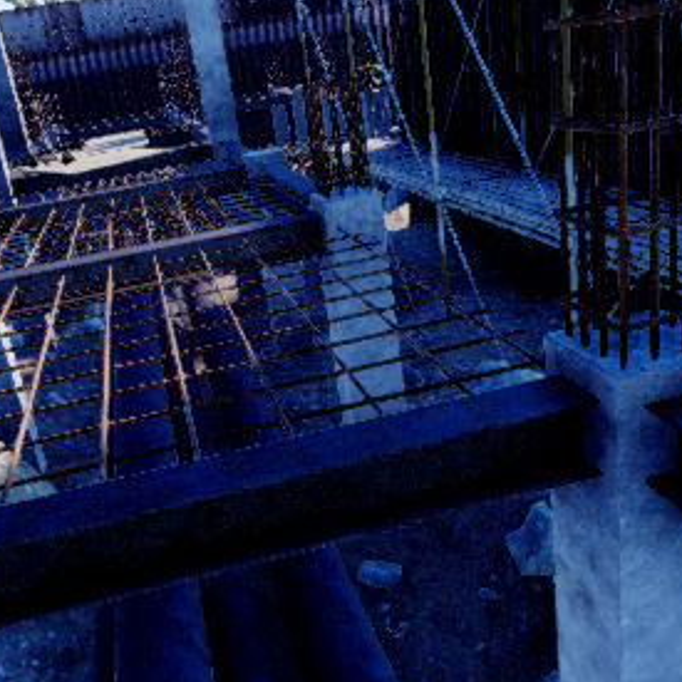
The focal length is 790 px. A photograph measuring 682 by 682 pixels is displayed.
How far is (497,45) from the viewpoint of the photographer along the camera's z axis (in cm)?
1348

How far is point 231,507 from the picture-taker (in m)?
3.39

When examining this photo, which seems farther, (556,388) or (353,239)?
(353,239)

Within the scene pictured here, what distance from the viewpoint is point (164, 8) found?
3859 centimetres

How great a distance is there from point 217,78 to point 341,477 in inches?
585

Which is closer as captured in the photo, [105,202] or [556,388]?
[556,388]

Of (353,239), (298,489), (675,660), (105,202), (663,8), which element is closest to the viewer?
(663,8)

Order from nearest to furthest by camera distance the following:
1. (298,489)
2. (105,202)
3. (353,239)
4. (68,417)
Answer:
(298,489) → (353,239) → (105,202) → (68,417)

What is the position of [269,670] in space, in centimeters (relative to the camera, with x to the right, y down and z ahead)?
(-58, 255, 608)

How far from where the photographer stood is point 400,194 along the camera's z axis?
22.4 m

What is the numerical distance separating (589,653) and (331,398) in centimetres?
802

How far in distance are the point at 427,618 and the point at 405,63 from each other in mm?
12915

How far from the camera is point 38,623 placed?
853cm

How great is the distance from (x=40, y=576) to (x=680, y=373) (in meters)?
2.82

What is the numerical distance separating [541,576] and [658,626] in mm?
4146

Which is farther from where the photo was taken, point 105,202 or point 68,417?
point 68,417

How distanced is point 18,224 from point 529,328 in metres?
7.85

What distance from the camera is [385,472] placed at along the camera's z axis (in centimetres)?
354

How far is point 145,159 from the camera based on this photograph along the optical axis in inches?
673

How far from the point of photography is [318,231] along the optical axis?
26.6ft

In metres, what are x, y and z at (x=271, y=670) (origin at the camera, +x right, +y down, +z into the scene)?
(-0.56, 2.57, 6.11)

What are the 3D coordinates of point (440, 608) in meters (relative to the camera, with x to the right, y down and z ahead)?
(1.01, 2.82, 8.42)

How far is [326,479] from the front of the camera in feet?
11.4
